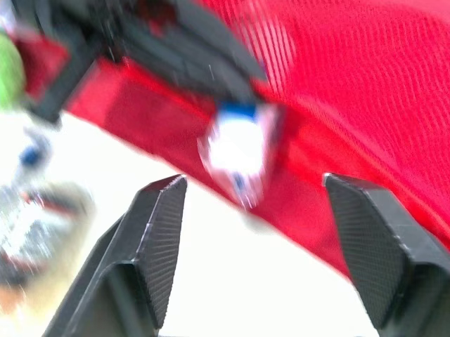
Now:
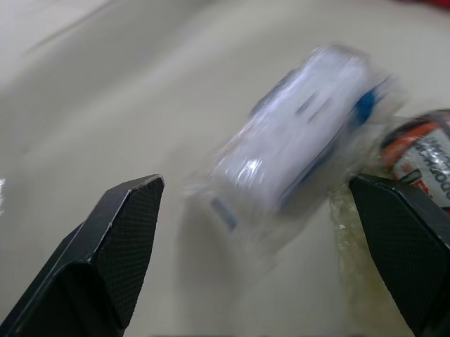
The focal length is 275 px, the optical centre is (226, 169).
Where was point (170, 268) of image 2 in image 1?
out of view
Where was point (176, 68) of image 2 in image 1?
out of view
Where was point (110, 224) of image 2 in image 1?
on the gripper
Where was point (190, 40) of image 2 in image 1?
out of view
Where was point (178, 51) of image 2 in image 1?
out of view
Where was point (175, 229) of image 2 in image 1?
out of view
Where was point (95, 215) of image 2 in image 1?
on the gripper
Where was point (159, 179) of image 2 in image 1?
on the gripper
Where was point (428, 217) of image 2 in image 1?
on the gripper
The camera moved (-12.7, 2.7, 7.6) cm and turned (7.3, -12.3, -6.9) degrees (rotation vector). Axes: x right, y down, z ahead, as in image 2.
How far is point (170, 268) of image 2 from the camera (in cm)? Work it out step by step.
Match in image 1: out of view, so can't triangulate
Depth by eye ≈ 9.9 cm
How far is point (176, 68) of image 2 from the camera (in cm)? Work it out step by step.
Match in image 1: out of view, so can't triangulate
Depth by eye ≈ 14.5 cm
